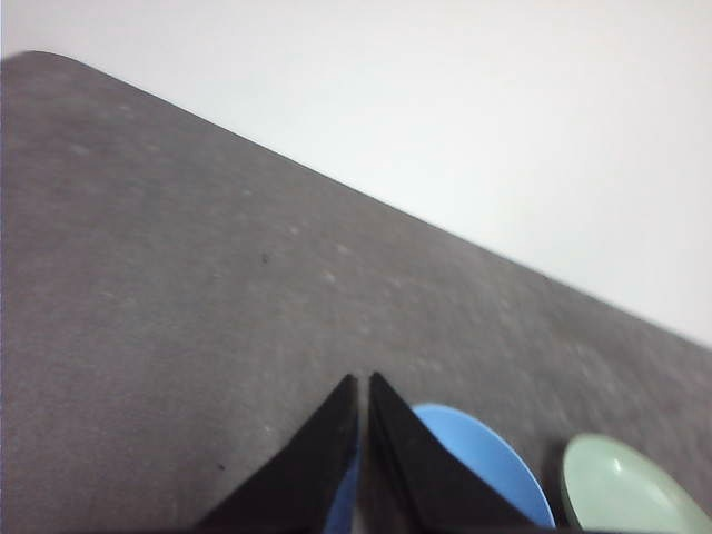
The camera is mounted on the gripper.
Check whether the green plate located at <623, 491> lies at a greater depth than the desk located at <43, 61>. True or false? false
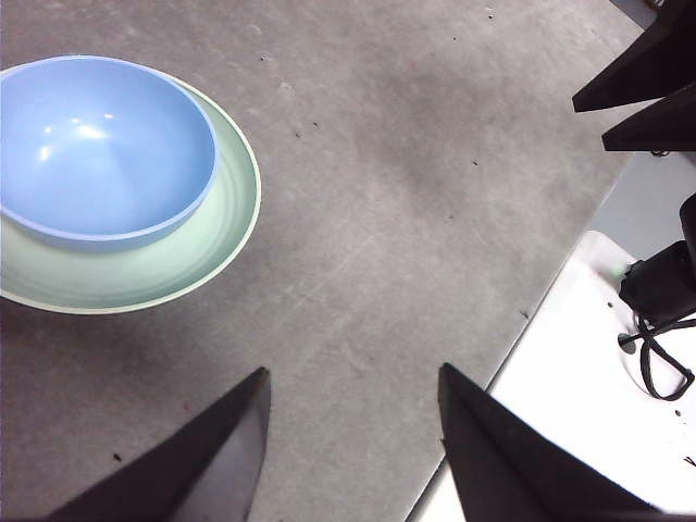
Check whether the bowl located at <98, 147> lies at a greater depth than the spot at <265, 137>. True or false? false
